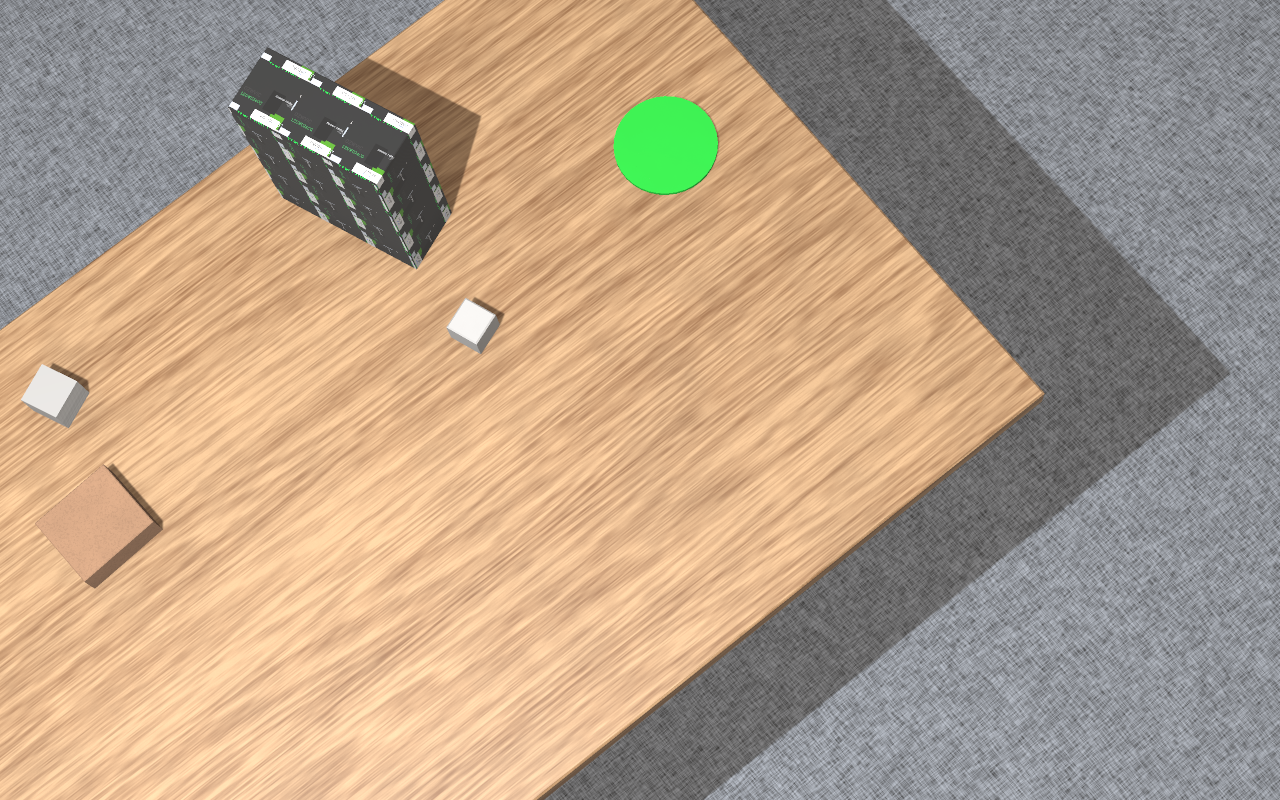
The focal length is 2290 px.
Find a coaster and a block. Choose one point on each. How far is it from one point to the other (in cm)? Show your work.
Coaster: pixel (665, 145), depth ≈ 211.0 cm
Block: pixel (55, 396), depth ≈ 204.7 cm
Gap across the image ≈ 59.4 cm
Depth gap = 211.0 - 204.7 = 6.3 cm
Distance = √(gap across the image² + depth gap²) = √(59.4² + 6.3²) = 59.7 cm
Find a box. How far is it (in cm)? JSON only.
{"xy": [342, 157], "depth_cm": 190.1}
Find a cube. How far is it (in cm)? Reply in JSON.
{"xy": [473, 326], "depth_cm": 204.4}
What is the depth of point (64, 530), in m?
2.017
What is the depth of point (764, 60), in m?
3.136
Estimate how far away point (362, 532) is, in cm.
203.2
